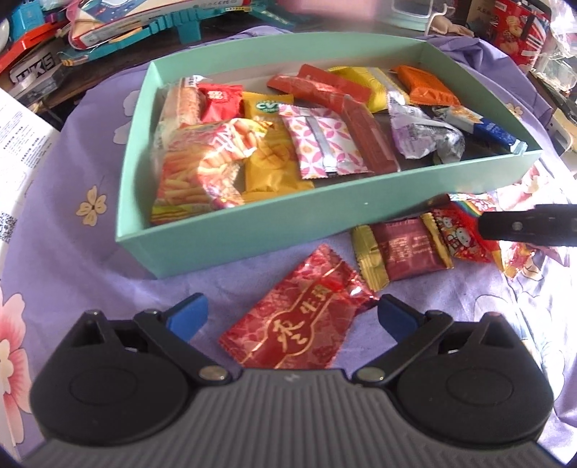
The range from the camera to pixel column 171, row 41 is 36.8 centimetres.
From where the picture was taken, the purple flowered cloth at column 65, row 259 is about 16.8 centimetres away.
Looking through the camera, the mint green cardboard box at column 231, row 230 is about 14.3 centimetres away.
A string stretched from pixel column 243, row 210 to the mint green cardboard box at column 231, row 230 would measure 1.9 centimetres.
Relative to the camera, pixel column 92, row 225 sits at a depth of 18.5 centimetres.
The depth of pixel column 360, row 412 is 4.7 centimetres.
